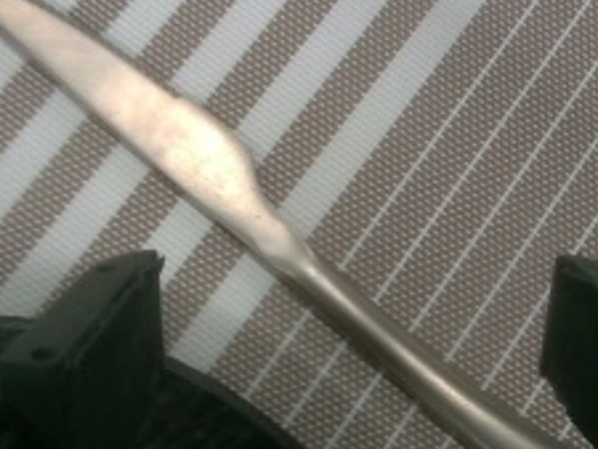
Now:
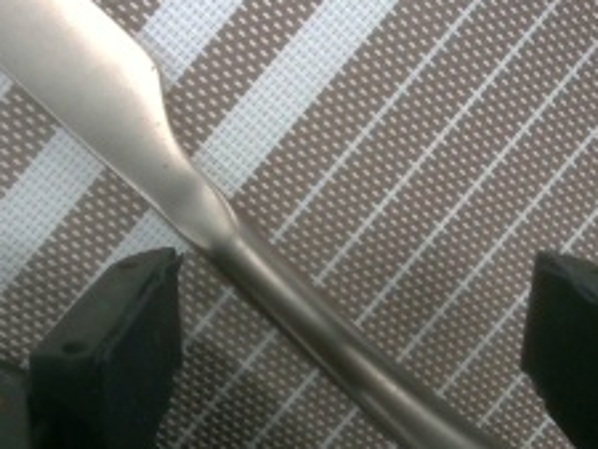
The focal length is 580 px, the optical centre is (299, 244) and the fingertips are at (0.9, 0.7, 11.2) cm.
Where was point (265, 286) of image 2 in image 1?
[335, 305]
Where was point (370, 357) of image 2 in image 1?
[422, 359]
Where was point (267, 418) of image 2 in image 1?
[343, 417]
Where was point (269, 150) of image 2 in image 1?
[331, 204]
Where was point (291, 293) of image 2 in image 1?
[355, 310]
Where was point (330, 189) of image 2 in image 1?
[378, 230]
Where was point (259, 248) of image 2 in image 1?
[328, 275]
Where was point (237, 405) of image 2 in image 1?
[318, 406]
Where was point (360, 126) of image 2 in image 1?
[395, 183]
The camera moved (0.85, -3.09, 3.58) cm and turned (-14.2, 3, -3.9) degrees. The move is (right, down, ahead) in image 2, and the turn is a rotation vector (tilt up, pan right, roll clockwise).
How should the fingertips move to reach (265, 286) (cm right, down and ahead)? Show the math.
In image 1: (335, 305)
Lens distortion: small
Corrected for the turn = (335, 305) rotated by (14.2, -3, 3.9) degrees = (305, 162)
Parallax in y = 162 − 286 = -124 px
Pixels from centre = 162 − 244 = -82 px
Depth = (focal length × move down − pixels from centre × move ahead) / parallax = (580 × (-3.09) − (-82) × 3.58) / (-124) = (-1792.2 − (-293.56)) / (-124) = -1498.64 / (-124) = 12.1 cm
Right of the camera = (x − centre x) × depth / focal length = (265 − 299) × 12.1 / 580 = -0.7 cm
Down from the camera = (y − centre y) × depth / focal length = (286 − 244) × 12.1 / 580 = 0.9 cm
From the fingertips = (right, down, depth) − fingertips = (-0.7, 0.9, 12.1) − (0.9, 0.7, 11.2) = (-1.6, 0.2, 0.9) cm
If I closed now, would that point be between the fingertips? maybe
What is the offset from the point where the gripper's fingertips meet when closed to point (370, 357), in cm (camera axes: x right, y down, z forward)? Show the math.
In image 1: (422, 359)
Lens distortion: small
Corrected for the turn = (422, 359) rotated by (14.2, -3, 3.9) degrees = (385, 220)
Parallax in y = 220 − 357 = -137 px
Pixels from centre = 220 − 244 = -24 px
Depth = (focal length × move down − pixels from centre × move ahead) / parallax = (580 × (-3.09) − (-24) × 3.58) / (-137) = (-1792.2 − (-85.92)) / (-137) = -1706.28 / (-137) = 12.5 cm
Right of the camera = (x − centre x) × depth / focal length = (370 − 299) × 12.5 / 580 = 1.5 cm
Down from the camera = (y − centre y) × depth / focal length = (357 − 244) × 12.5 / 580 = 2.4 cm
From the fingertips = (right, down, depth) − fingertips = (1.5, 2.4, 12.5) − (0.9, 0.7, 11.2) = (0.6, 1.7, 1.3) cm
If I closed now, would that point be between the fingertips? no
